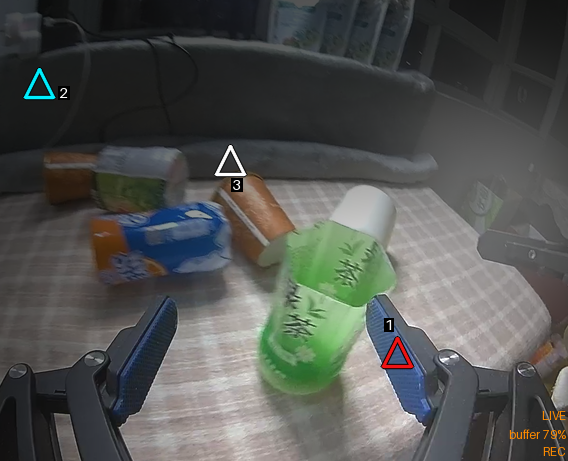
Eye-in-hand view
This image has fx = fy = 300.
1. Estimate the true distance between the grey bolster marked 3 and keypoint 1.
~37.5 centimetres
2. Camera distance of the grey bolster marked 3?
~41.5 centimetres
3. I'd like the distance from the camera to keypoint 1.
~8.6 centimetres
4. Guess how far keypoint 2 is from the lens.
~27.4 centimetres
